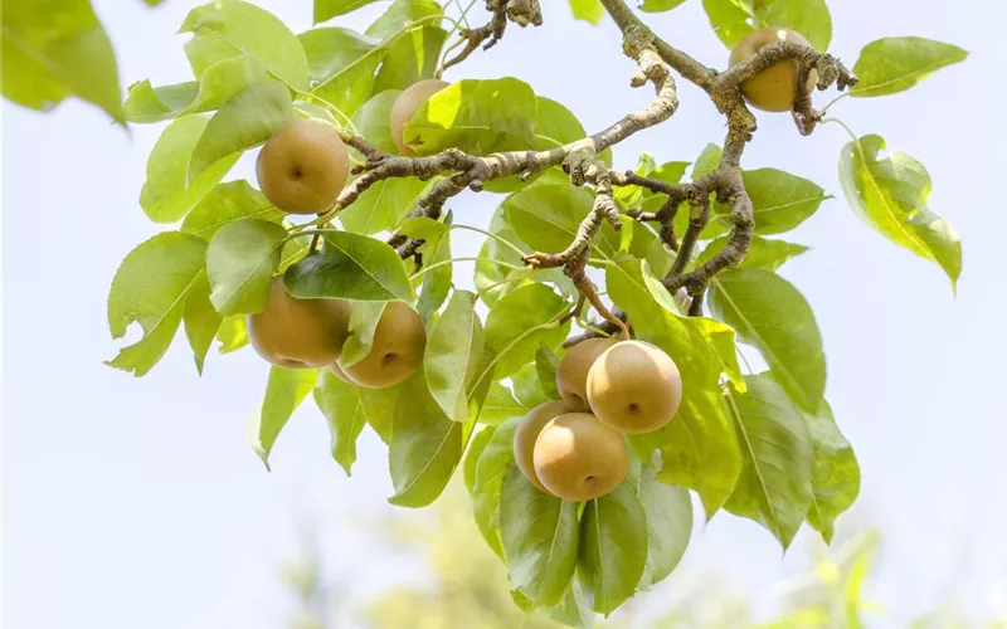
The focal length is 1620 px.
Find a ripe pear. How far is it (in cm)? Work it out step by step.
Position in the image: (298, 330)
Endpoints: (248, 326), (349, 332)
Size in the image = √((349 − 248)² + (332 − 326)²) = 101 px
Physical size ≈ 6.0 cm
Distance = focal length × physical size / size in the image = 1620 × 6.0 / 101 = 96.2 cm
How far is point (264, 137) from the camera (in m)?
0.96
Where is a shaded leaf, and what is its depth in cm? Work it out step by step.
Position in the image: (772, 459)
Endpoints: (760, 376), (784, 549)
Size in the image = √((784 − 760)² + (549 − 376)²) = 175 px
Physical size ≈ 11.8 cm
Distance = focal length × physical size / size in the image = 1620 × 11.8 / 175 = 109.2 cm
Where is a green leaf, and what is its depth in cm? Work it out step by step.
Position in the image: (701, 372)
Endpoints: (641, 262), (719, 506)
Size in the image = √((719 − 641)² + (506 − 262)²) = 256 px
Physical size ≈ 16.0 cm
Distance = focal length × physical size / size in the image = 1620 × 16.0 / 256 = 101.2 cm
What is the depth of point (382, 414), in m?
1.06
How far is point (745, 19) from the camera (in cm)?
125.6
